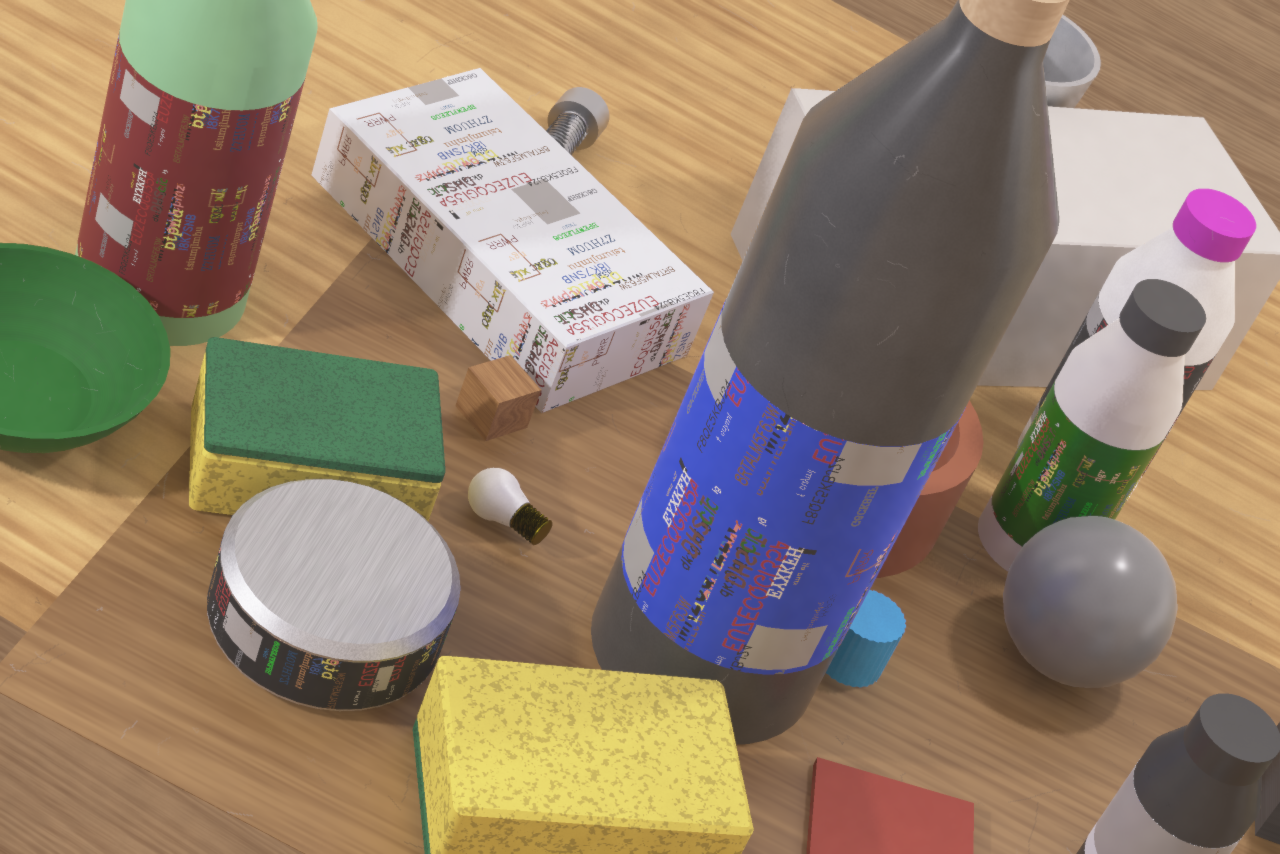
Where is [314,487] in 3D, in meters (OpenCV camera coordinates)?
(-0.116, 0.022, 0.908)

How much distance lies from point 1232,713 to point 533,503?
0.911ft

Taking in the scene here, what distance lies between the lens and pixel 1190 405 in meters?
1.163

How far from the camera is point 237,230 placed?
3.156 feet

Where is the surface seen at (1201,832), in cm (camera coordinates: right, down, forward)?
(19.2, 13.9, 87.5)

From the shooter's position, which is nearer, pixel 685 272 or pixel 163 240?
pixel 163 240

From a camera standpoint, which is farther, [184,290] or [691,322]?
[691,322]

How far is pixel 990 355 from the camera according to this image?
0.825 metres

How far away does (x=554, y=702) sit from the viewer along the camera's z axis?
33.97 inches

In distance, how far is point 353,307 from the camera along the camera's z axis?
1.039 m

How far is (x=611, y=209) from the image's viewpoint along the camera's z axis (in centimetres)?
107.4

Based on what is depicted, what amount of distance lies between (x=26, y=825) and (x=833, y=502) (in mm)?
1139

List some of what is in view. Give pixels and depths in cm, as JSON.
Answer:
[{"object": "box", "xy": [510, 235], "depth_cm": 104.1}, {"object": "bottle", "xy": [1192, 785], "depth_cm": 87.2}]

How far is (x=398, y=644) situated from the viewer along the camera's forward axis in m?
0.868

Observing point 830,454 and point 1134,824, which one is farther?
point 1134,824

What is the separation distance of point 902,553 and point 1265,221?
0.255 meters

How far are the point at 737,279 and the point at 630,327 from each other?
0.623ft

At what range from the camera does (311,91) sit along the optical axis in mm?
1135
